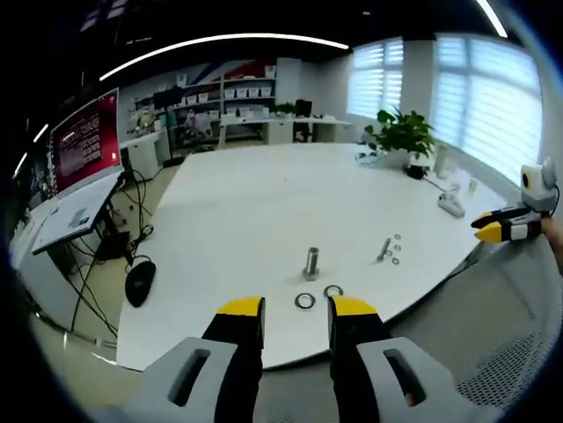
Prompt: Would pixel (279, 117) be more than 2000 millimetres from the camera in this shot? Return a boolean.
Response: True

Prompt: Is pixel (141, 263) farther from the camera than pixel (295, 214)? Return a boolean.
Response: False

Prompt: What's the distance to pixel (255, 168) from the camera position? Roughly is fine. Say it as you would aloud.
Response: Eight hundred sixteen millimetres

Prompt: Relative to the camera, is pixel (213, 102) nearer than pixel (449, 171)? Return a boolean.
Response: False

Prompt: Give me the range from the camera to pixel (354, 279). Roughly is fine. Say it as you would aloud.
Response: Three hundred forty-one millimetres

